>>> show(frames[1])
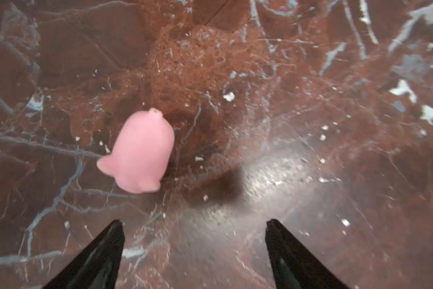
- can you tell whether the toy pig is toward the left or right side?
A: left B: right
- A
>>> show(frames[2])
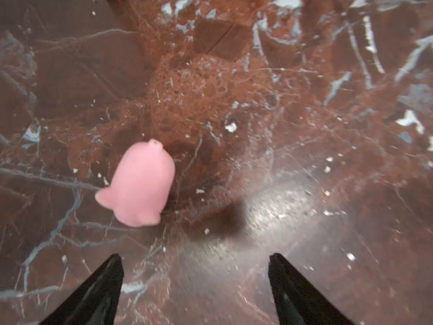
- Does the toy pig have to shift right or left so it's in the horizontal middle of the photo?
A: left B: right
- B
